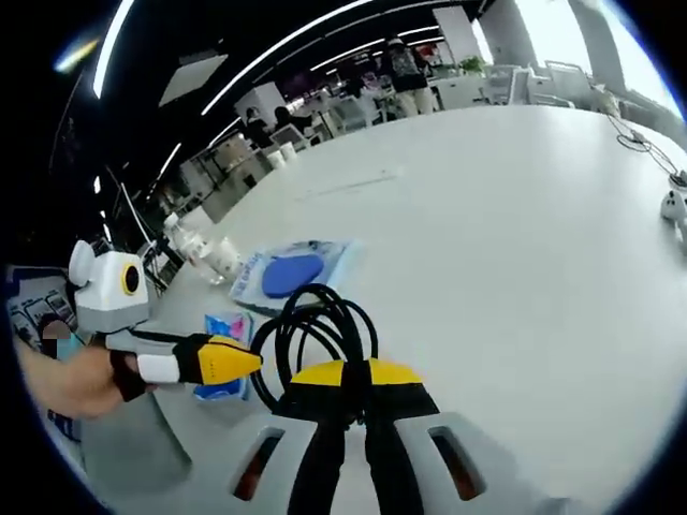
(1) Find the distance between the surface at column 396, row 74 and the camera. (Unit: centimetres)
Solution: Maybe 186.4 centimetres.
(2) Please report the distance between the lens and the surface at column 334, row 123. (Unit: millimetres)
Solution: Looks like 3130 millimetres.
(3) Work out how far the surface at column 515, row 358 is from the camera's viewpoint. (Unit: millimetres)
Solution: Looks like 132 millimetres.
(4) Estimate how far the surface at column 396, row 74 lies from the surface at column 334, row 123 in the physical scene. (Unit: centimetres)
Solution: Somewhere around 149.7 centimetres.
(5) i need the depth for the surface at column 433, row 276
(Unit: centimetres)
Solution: The depth is 22.5 centimetres.
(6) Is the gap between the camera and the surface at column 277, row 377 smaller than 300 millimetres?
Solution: yep
